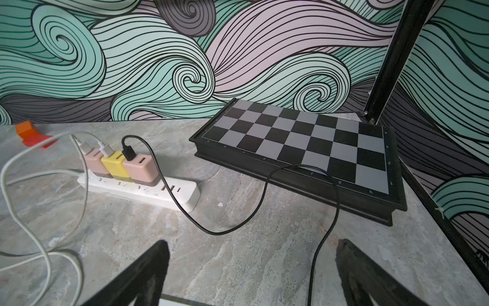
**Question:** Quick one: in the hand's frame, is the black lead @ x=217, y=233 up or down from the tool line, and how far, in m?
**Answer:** You'd move 0.121 m down.

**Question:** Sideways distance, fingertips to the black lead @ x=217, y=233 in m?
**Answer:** 0.047 m to the left, roughly.

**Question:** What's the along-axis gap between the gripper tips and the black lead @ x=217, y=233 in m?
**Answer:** Around 0.109 m forward.

